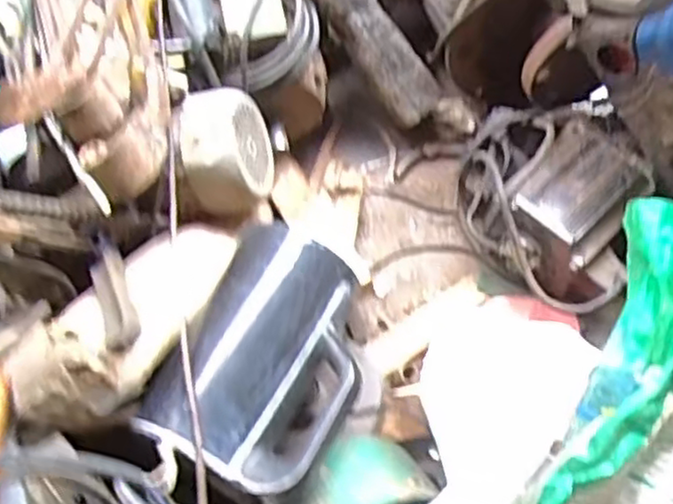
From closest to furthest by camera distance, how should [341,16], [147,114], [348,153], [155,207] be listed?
[147,114]
[155,207]
[341,16]
[348,153]

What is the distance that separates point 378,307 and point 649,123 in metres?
0.390

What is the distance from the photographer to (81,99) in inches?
28.94

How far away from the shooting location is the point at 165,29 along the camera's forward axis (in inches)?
33.46

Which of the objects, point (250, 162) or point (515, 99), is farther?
point (515, 99)

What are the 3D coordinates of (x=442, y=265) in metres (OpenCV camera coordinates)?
(0.142, 0.018, 0.935)

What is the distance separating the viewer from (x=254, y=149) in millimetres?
829

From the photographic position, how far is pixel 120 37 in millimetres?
835

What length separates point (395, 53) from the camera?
94.1 cm

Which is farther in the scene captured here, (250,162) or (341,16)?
(341,16)

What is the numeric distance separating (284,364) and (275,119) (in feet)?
1.253

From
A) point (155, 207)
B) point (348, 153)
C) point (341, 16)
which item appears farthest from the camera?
point (348, 153)

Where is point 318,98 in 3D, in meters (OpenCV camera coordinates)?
(-0.024, -0.206, 0.936)

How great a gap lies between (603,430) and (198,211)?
500mm

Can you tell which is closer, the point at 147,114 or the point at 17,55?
the point at 147,114

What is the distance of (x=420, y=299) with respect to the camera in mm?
918

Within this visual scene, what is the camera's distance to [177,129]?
2.596 ft

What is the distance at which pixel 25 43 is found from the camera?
2.871 feet

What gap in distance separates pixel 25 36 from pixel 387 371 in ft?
2.019

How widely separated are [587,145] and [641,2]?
0.174 metres

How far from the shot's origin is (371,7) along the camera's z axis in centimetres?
91.3

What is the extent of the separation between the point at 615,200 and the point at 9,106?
0.675m

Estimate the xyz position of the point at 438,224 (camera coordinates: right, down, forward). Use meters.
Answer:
(0.142, -0.039, 0.971)
